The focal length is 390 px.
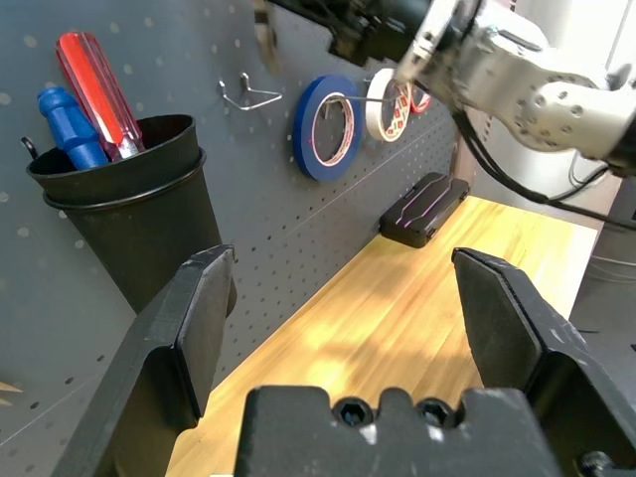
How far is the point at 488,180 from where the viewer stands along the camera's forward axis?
1.101 metres

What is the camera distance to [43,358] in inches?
10.62

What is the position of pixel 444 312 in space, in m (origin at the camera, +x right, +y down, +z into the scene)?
(0.162, 0.093, 0.502)

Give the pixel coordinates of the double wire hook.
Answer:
(248,94)

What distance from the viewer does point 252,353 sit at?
0.466 metres

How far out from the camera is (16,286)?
243 mm

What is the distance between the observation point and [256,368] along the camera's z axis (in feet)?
1.475

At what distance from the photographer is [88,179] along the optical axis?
17.3cm

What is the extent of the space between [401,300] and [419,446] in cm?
48.1

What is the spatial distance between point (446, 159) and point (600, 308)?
2.886 ft

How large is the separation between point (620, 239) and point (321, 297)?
5.102ft

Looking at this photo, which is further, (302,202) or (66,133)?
(302,202)

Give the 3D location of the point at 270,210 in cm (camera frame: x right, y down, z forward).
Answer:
(-5.0, -3.1, 41.4)

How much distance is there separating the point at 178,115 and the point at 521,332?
21.3 cm

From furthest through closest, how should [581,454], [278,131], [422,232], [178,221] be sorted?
[422,232], [278,131], [178,221], [581,454]

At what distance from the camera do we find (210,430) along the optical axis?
39.3 centimetres

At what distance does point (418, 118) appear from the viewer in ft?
2.121

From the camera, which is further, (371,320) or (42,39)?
(371,320)
